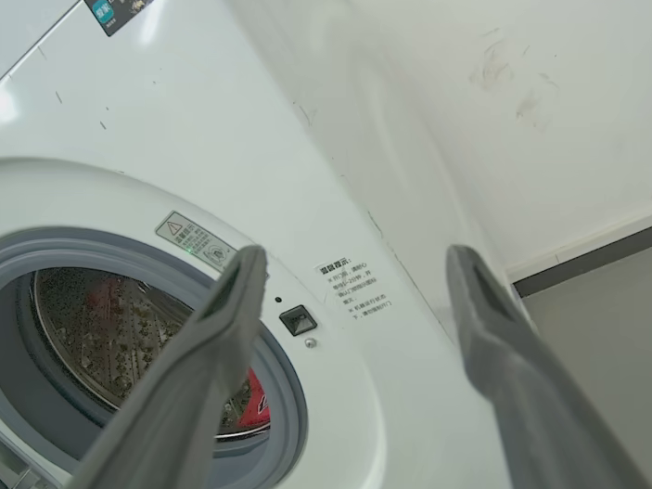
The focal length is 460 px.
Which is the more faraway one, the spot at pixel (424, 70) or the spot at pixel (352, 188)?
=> the spot at pixel (424, 70)
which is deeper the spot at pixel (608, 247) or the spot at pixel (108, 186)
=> the spot at pixel (608, 247)
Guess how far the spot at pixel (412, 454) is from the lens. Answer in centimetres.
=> about 38.0 centimetres
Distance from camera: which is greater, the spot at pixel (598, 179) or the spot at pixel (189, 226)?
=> the spot at pixel (598, 179)
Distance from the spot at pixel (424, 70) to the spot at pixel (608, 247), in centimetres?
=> about 50.7 centimetres
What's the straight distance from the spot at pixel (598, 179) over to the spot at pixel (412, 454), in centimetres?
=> about 69.6 centimetres
